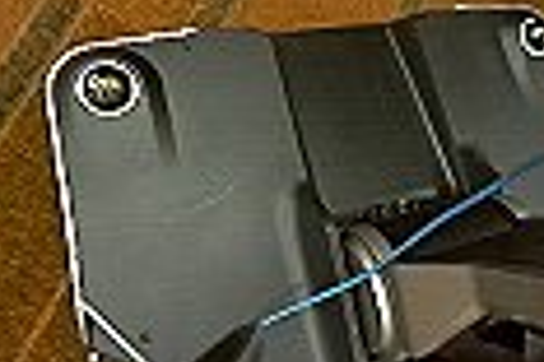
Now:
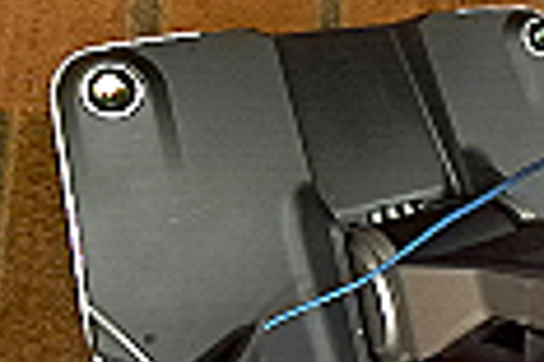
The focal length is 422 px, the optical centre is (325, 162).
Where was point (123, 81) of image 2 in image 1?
moved
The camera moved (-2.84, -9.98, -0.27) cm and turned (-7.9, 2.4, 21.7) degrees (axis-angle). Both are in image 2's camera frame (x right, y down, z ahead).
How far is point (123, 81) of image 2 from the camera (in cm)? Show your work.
Match in image 1: it moved, so can't triangulate
Depth: about 40.8 cm
